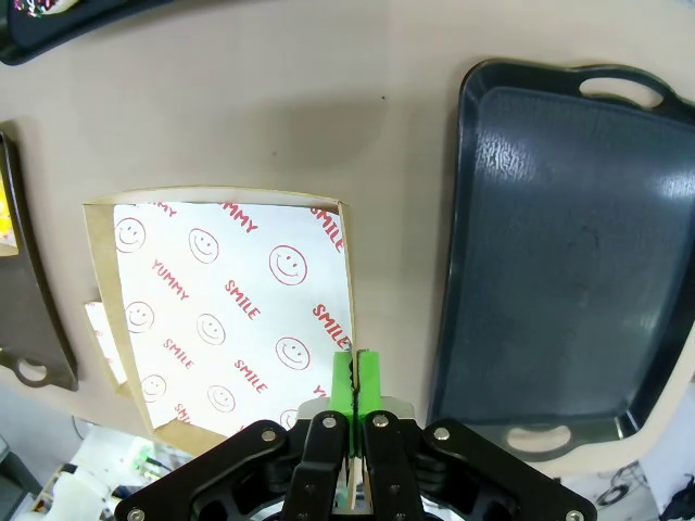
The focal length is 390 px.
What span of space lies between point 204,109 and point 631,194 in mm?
384

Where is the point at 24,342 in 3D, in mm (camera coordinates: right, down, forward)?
(-528, 118, 480)

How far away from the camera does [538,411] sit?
39.7cm

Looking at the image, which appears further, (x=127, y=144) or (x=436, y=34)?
(x=127, y=144)

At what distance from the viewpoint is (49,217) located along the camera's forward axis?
1.231 feet

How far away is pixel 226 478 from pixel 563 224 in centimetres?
32.0

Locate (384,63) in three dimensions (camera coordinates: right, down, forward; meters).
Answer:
(0.028, -0.160, 0.276)

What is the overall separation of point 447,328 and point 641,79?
0.906 feet

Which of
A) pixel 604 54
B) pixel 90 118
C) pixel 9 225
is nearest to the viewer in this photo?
pixel 604 54

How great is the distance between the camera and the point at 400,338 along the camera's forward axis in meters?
0.380

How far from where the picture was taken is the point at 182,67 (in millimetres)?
292

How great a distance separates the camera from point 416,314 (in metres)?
0.366

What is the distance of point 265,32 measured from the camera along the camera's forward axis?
10.79 inches

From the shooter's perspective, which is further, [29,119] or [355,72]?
[29,119]

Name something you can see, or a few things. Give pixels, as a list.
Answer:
- raised box [218, 315]

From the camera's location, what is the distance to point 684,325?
1.011 feet

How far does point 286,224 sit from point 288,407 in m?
0.090

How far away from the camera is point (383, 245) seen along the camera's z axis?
1.120 ft
